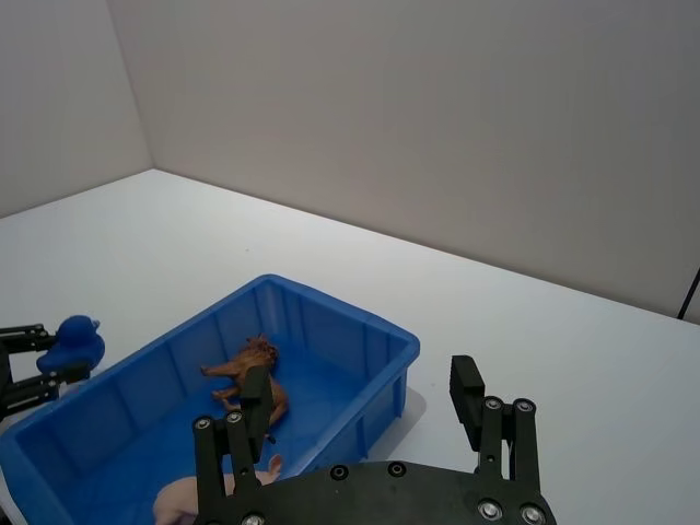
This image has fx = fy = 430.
<question>Depth estimate for the box at pixel column 132, row 373, please. In inches, please. Format: JSON</question>
<answer>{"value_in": 13.0}</answer>
<question>Tell me the distance from the viewpoint to the surface at column 482, row 136. In inches, please. Format: JSON</question>
<answer>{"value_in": 19.2}</answer>
<question>Depth estimate for the surface at column 492, row 316, please. In inches, please. Format: JSON</question>
<answer>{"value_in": 18.1}</answer>
<question>Taking depth into account, what's the distance between the surface at column 41, row 136 and the box at pixel column 132, row 373 (inches)? Format: JSON</question>
<answer>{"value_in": 25.3}</answer>
<question>The surface at column 116, row 23 closer than the surface at column 139, row 455? Format: JSON</question>
<answer>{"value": false}</answer>
<question>What depth does the camera see the surface at column 41, row 136 at (inches)? Format: JSON</question>
<answer>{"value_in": 29.5}</answer>
